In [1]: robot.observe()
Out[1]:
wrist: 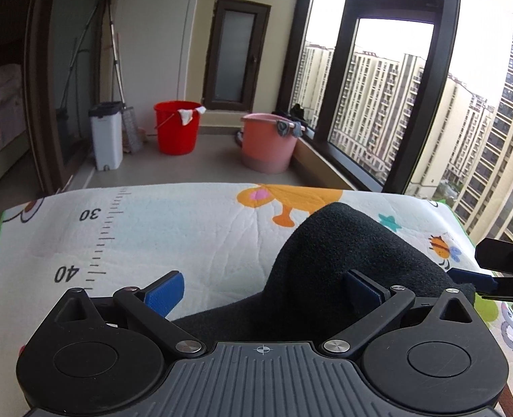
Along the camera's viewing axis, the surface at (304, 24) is 1.6 m out.
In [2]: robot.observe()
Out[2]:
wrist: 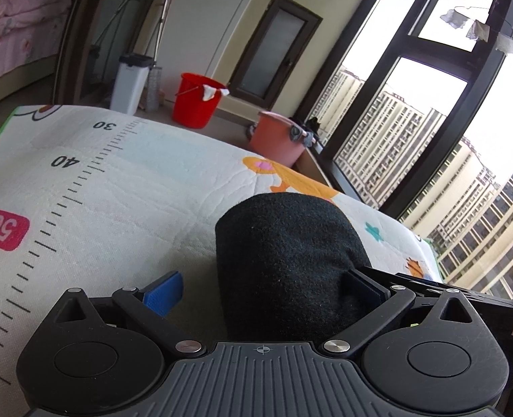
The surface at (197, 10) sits 1.4 m from the camera.
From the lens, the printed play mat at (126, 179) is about 0.2 m away.
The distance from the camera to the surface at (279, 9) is 1.5 m.
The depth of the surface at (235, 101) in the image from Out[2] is 1.9 m.
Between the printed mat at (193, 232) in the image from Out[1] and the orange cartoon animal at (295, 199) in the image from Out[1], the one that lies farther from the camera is the orange cartoon animal.
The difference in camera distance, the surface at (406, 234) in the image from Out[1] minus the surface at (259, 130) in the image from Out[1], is -1.1 m.
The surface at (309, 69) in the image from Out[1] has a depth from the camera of 1.7 m.
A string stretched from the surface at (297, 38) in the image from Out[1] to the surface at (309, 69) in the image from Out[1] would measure 0.3 m.
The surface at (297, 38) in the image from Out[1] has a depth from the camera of 1.7 m.
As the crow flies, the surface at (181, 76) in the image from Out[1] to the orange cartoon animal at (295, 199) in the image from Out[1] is 1.8 m.
